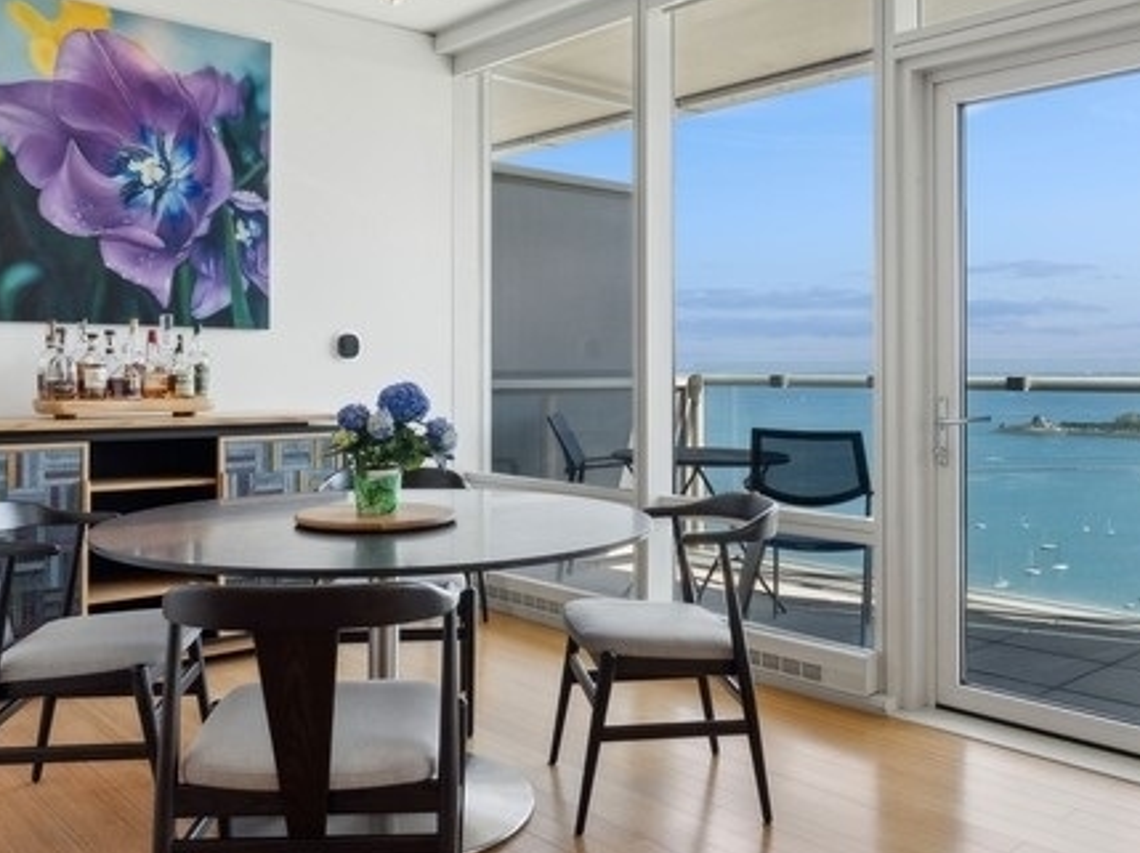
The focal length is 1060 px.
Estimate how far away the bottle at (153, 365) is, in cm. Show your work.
Endpoints: (154, 324), (154, 398)
Physical size ≈ 27.9 cm
Apparent size = 398 - 324 = 74 px
Depth = focal length × physical size / apparent size = 1060 × 27.9 / 74 = 399.6 cm
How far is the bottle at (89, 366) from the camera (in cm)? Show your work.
Endpoints: (91, 324), (91, 400)
Physical size ≈ 27.5 cm
Apparent size = 400 - 324 = 76 px
Depth = focal length × physical size / apparent size = 1060 × 27.5 / 76 = 383.6 cm
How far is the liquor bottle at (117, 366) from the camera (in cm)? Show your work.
Endpoints: (121, 326), (119, 400)
Physical size ≈ 27.7 cm
Apparent size = √((121 - 119)² + (400 - 326)²) = 74 px
Depth = focal length × physical size / apparent size = 1060 × 27.7 / 74 = 396.8 cm
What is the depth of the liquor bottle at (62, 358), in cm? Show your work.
Endpoints: (60, 322), (60, 404)
Physical size ≈ 29.7 cm
Apparent size = 404 - 322 = 82 px
Depth = focal length × physical size / apparent size = 1060 × 29.7 / 82 = 383.9 cm
